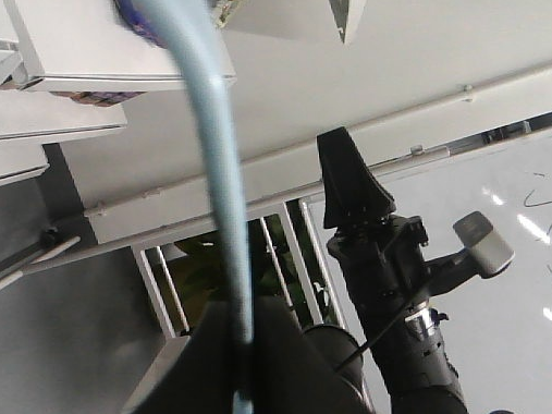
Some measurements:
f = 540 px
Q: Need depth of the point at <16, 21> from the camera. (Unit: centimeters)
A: Approximately 46.2 cm.
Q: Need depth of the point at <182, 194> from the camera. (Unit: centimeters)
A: Approximately 167.7 cm.
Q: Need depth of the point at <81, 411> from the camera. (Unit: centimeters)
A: Approximately 163.5 cm.
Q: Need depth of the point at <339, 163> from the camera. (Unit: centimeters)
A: Approximately 42.0 cm.
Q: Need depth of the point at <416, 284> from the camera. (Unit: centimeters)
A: Approximately 41.6 cm.
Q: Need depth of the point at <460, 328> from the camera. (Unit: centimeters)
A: Approximately 123.6 cm.
